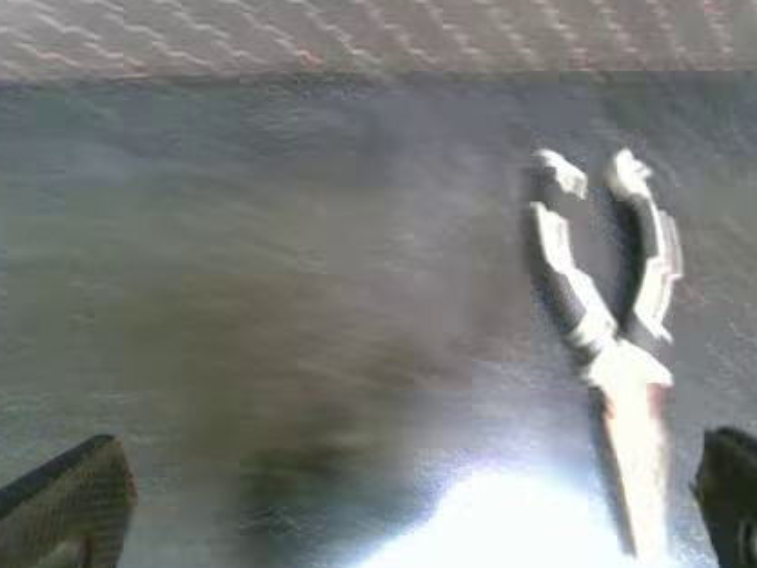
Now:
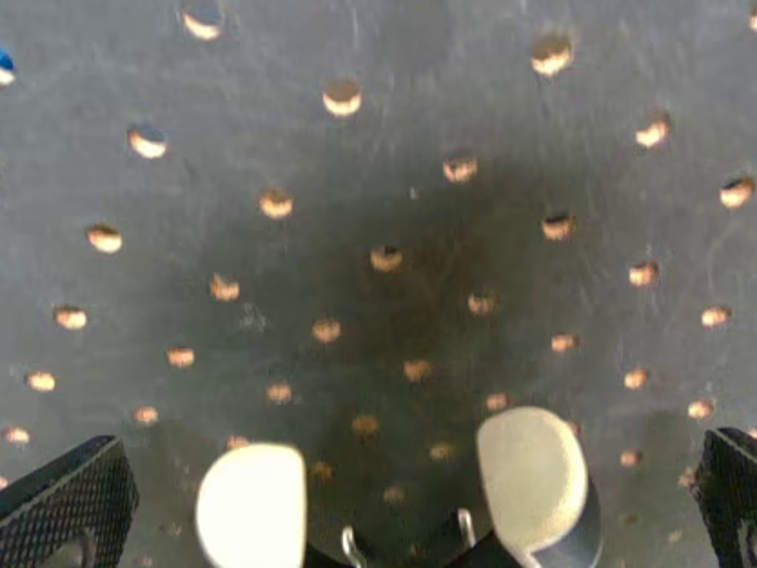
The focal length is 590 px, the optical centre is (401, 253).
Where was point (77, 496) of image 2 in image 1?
on the gripper
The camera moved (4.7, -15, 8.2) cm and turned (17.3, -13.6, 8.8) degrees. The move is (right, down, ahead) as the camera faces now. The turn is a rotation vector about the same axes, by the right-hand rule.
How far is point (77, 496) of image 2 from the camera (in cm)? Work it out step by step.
Match in image 1: it moves with the camera, so can't triangulate
Depth ≈ 8.6 cm
